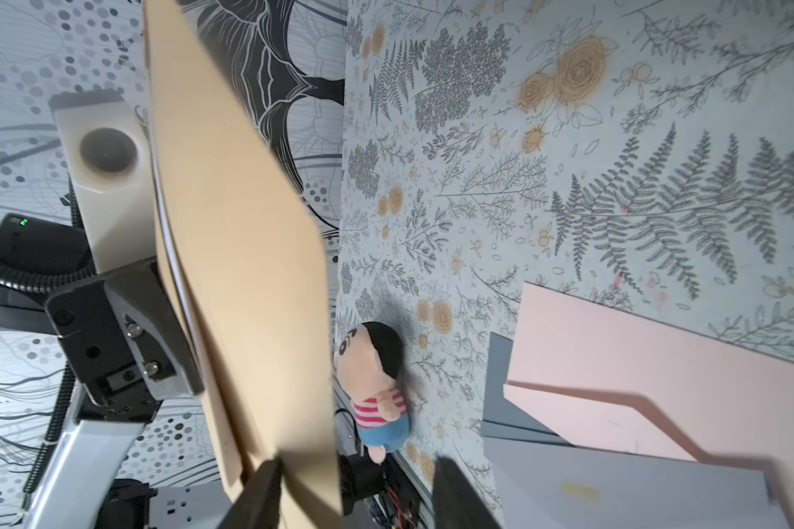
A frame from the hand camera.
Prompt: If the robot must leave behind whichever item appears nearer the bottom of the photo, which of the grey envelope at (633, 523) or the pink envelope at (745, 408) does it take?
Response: the pink envelope

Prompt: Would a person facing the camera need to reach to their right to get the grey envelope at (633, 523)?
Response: no

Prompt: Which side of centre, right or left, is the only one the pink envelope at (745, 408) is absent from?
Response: left

